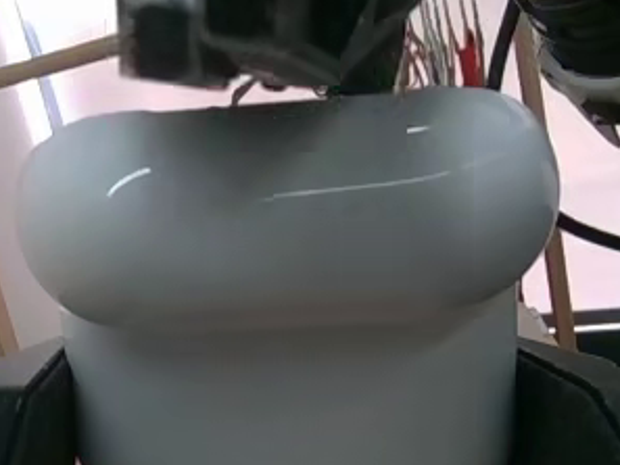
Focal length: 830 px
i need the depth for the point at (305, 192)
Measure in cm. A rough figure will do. ~7 centimeters
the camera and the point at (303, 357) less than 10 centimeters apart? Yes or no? yes
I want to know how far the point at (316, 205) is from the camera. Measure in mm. ~75 millimeters
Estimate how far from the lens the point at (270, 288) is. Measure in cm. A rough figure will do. ~8 centimeters
